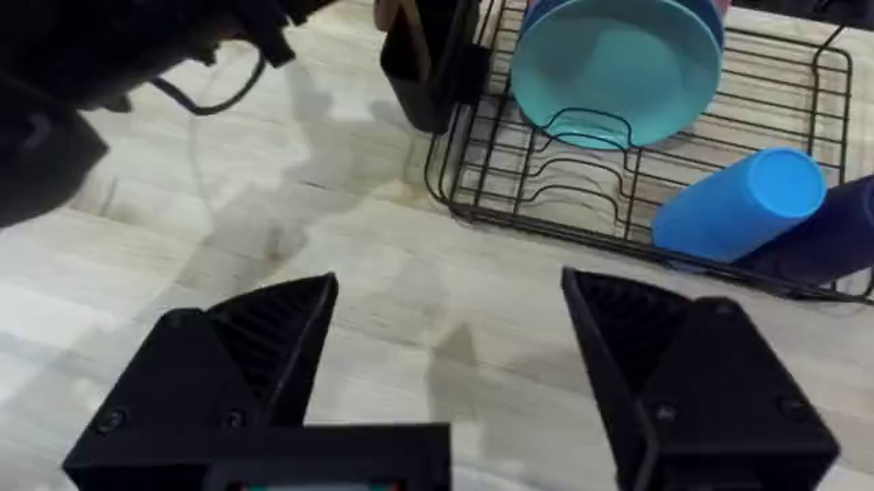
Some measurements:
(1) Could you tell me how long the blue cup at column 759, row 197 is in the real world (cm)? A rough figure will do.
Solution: 14 centimetres
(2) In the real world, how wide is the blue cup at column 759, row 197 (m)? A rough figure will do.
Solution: 0.06 metres
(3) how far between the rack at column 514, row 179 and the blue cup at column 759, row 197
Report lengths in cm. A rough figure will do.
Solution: 23 centimetres
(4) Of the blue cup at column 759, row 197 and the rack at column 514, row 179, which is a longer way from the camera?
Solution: the rack
